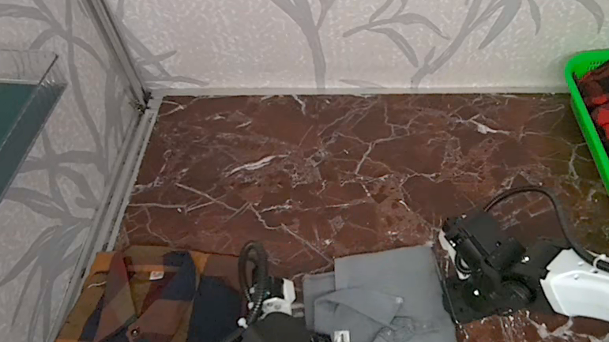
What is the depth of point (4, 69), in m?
0.889
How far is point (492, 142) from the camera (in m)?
1.167
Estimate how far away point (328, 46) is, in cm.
120.2
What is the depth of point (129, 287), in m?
0.893
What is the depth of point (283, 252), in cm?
101.2
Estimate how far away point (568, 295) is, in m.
0.620
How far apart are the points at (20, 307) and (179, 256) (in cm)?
24.5
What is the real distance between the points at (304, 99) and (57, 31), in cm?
47.0
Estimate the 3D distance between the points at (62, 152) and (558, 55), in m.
0.973
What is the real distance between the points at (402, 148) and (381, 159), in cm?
5.4
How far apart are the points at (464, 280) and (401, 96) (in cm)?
52.8
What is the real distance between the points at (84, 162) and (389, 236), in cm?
59.0
